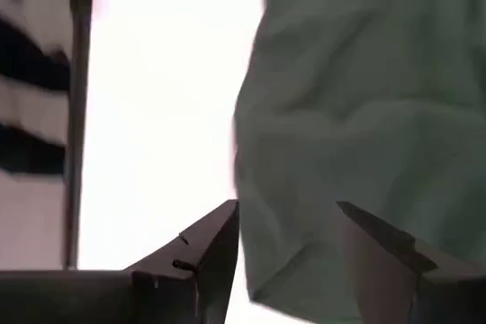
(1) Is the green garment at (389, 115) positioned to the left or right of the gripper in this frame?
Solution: right
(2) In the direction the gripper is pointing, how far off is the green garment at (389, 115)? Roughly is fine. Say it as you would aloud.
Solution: one hundred forty-two millimetres
